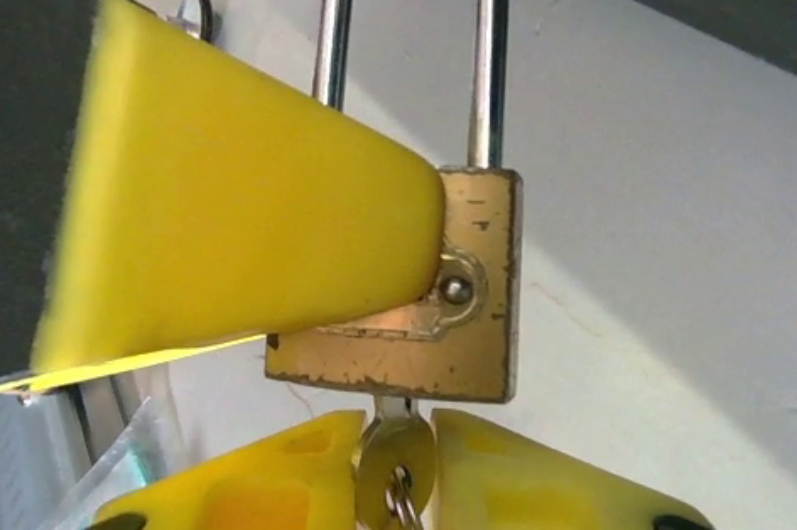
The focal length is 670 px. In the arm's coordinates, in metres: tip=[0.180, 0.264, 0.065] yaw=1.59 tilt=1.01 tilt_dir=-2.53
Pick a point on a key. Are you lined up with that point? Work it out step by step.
Key: pixel (395, 463)
Going straight down, the gripper lands at: (588, 436)
Error right in the image ≈ 0.009 m, ignoring height (the point only appears left of the landing spot because of the viewpoint)
Error up in the image ≈ -0.001 m
Image right, in the arm's axes = (cos(yaw), sin(yaw)) = (cos(1.59), sin(1.59)) = (-0.019, 1.000)
Image up, in the arm's axes = (-sin(yaw), cos(yaw)) = (-1.000, -0.019)
Move = error right × image right + error up × image up = 0.009 × (-0.019, 1.000) + (-0.001) × (-1.000, -0.019) = (0.001, 0.009) m
New position = tip + move = (0.180, 0.264) + (0.001, 0.009) = (0.181, 0.273) m
Length of the move = √(0.001² + 0.009²) = 0.009 m
Lined up (within 0.02 m)? 0.009 < 0.02, so yes
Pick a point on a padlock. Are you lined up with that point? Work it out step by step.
Padlock: pixel (446, 350)
Going straight down, the gripper lands at: (588, 436)
Error right in the image ≈ 0.019 m, ignoring height (the point only appears left of the landing spot because of the viewpoint)
Error up in the image ≈ 0.011 m
Image right, in the arm's axes = (cos(yaw), sin(yaw)) = (cos(1.59), sin(1.59)) = (-0.019, 1.000)
Image up, in the arm's axes = (-sin(yaw), cos(yaw)) = (-1.000, -0.019)
Move = error right × image right + error up × image up = 0.019 × (-0.019, 1.000) + 0.011 × (-1.000, -0.019) = (-0.011, 0.019) m
New position = tip + move = (0.180, 0.264) + (-0.011, 0.019) = (0.169, 0.283) m
Length of the move = √((-0.011)² + 0.019²) = 0.022 m
Lined up (within 0.02 m)? 0.022 ≥ 0.02, so no
